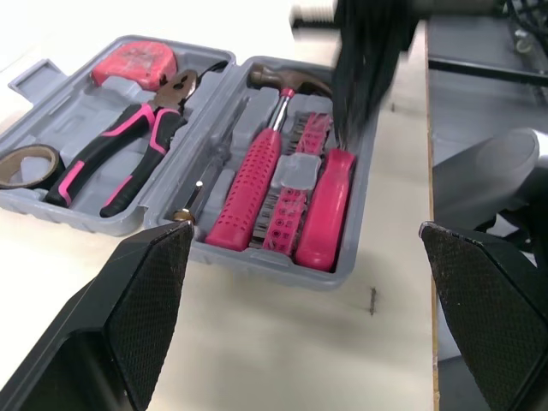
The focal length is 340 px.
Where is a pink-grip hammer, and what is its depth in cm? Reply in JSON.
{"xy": [256, 172], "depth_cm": 21.7}
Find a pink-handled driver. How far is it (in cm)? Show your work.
Position in the image: (330, 205)
Opposite edges: (310, 204), (345, 214)
Span in pixels = √((345 - 310)² + (214 - 204)²) = 36 px
Actual span ≈ 2.2 cm
Depth = focal length · actual span / span in pixels = 340 · 2.2 / 36 = 20.8 cm
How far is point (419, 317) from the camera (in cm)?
17.9
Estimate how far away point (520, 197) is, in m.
0.339
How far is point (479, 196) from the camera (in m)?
0.362
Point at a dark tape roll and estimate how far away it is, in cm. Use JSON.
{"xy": [21, 165], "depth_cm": 22.2}
